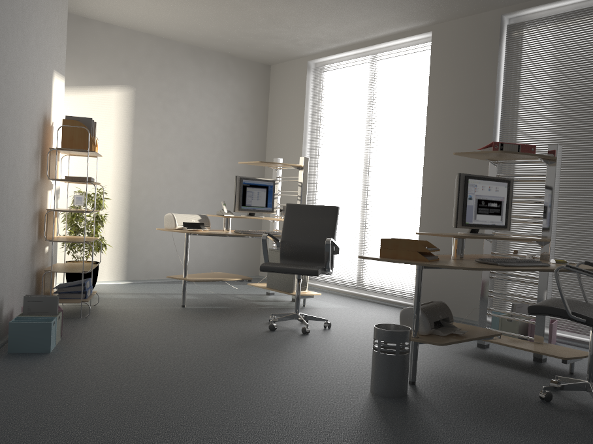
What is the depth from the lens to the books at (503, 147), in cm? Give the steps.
Edges: (478, 148), (535, 153)
Actual size across the line of sight ≈ 41.2 cm
Apparent size = √((535 - 478)² + (153 - 148)²) = 57 px
Focal length ≈ 580 px
Distance = focal length × actual size / apparent size = 580 × 41.2 / 57 = 419.2 cm
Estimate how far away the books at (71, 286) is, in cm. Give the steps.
Edges: (55, 287), (92, 287)
Actual size across the line of sight ≈ 32.1 cm
Apparent size = 92 - 55 = 37 px
Distance = focal length × actual size / apparent size = 580 × 32.1 / 37 = 503.2 cm
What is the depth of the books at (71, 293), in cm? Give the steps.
Edges: (58, 295), (92, 291)
Actual size across the line of sight ≈ 29.5 cm
Apparent size = √((92 - 58)² + (295 - 291)²) = 34 px
Distance = focal length × actual size / apparent size = 580 × 29.5 / 34 = 503.2 cm
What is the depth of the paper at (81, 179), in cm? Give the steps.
Edges: (64, 178), (94, 180)
Actual size across the line of sight ≈ 26.4 cm
Apparent size = √((94 - 64)² + (180 - 178)²) = 30 px
Distance = focal length × actual size / apparent size = 580 × 26.4 / 30 = 510.4 cm
